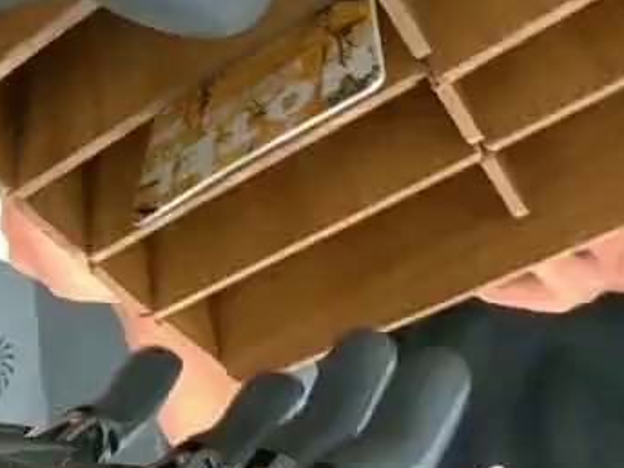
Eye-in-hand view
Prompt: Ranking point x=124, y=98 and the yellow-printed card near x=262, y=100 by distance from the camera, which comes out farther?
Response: Point x=124, y=98.

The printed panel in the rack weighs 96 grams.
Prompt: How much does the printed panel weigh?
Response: 96 grams

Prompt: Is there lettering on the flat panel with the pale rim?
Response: Yes, the panel has large pale letters on it.

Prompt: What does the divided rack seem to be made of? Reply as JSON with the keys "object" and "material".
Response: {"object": "divided rack", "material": "wood"}

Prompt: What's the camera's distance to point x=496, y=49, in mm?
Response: Around 157 mm.

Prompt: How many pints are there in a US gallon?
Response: There are 8 pints in a US gallon.

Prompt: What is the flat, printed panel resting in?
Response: A compartment of a divided rack

